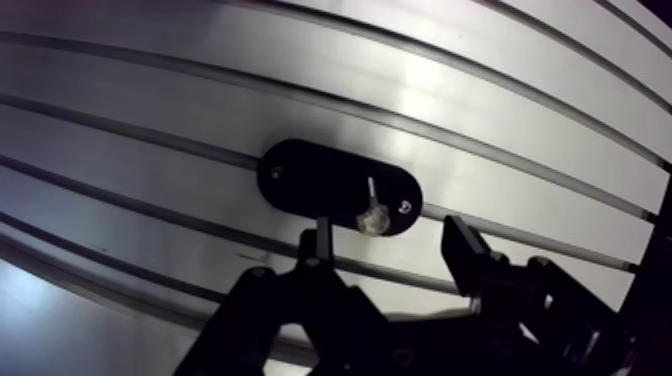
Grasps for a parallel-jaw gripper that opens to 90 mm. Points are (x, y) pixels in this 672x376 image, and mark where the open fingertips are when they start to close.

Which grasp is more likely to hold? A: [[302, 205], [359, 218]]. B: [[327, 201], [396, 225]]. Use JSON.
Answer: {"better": "B", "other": "finger_hits_object"}

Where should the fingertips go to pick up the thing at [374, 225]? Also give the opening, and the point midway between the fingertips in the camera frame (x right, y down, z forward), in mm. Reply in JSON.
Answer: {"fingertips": [[336, 222], [394, 190]], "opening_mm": 39, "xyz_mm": [25, 9, 224]}

